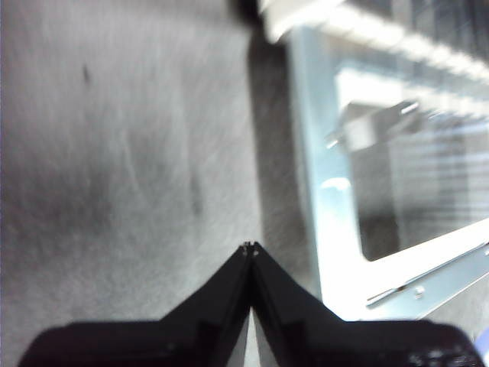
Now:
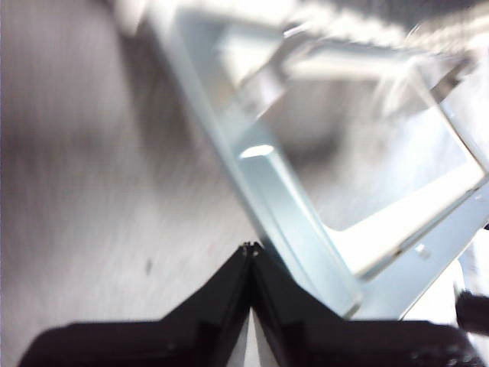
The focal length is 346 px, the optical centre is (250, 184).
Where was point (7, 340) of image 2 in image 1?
[140, 309]
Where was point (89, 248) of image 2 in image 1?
[216, 231]
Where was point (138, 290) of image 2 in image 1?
hidden
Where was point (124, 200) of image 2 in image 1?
[246, 191]
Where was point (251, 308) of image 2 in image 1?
on the gripper
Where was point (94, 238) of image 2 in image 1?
[220, 222]
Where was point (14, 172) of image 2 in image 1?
[166, 149]
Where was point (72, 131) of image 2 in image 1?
[214, 119]
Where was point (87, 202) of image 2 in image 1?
[218, 187]
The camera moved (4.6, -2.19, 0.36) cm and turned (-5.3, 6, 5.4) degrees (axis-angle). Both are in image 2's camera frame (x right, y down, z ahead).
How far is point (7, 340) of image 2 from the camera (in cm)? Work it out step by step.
In image 1: (140, 309)
Lens distortion: small
With the camera's turn undone = (140, 309) rotated by (5.3, -6, -5.4) degrees = (114, 289)
Disparity in x = 114 - 7 = 107 px
Pixels from centre = 114 - 250 = -136 px
Depth = (focal length · move right - pixels from centre · move ahead) / disparity = (346 · 4.6 - (-136) · 0.36) / 107 = (1591.6 - (-48.96)) / 107 = 1640.56 / 107 = 15.3 cm
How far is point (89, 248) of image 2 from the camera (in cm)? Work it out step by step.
In image 1: (216, 231)
Lens distortion: small
With the camera's turn undone = (216, 231) rotated by (5.3, -6, -5.4) degrees = (183, 204)
Disparity in x = 183 - 89 = 94 px
Pixels from centre = 183 - 250 = -67 px
Depth = (focal length · move right - pixels from centre · move ahead) / disparity = (346 · 4.6 - (-67) · 0.36) / 94 = (1591.6 - (-24.12)) / 94 = 1615.72 / 94 = 17.2 cm
